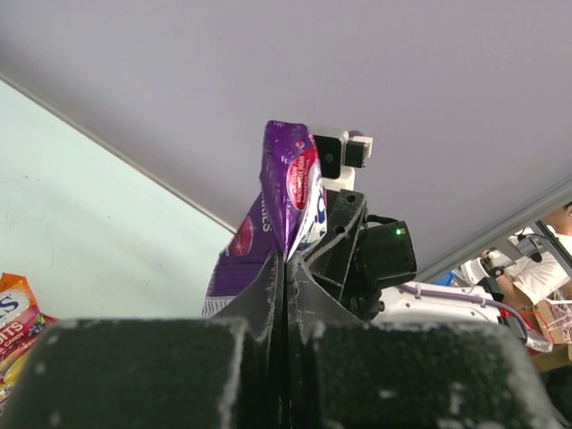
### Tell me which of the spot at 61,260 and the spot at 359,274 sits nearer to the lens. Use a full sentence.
Checking the spot at 61,260 against the spot at 359,274, the one with less depth is the spot at 359,274.

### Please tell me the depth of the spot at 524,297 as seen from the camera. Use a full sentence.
The z-distance from the camera to the spot at 524,297 is 50.2 inches.

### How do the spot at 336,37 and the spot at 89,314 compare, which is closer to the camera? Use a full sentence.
Looking at the spot at 336,37 and the spot at 89,314, the camera sits closer to the spot at 89,314.

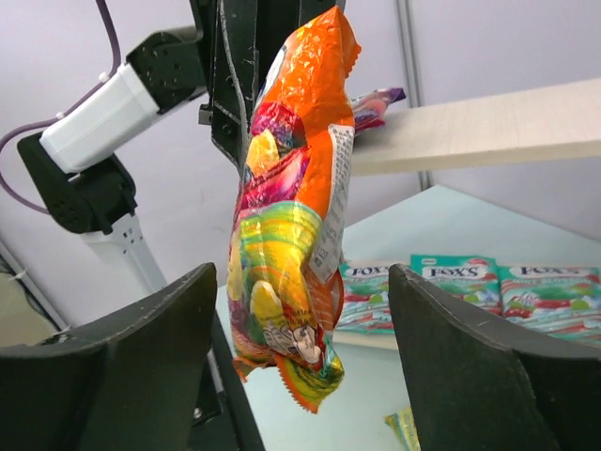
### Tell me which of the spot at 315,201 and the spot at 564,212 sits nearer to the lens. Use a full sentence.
Checking the spot at 315,201 against the spot at 564,212, the one with less depth is the spot at 315,201.

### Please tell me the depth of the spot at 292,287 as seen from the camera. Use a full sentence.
The z-distance from the camera to the spot at 292,287 is 4.7 inches.

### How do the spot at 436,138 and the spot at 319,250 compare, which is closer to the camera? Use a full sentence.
Looking at the spot at 436,138 and the spot at 319,250, the camera sits closer to the spot at 319,250.

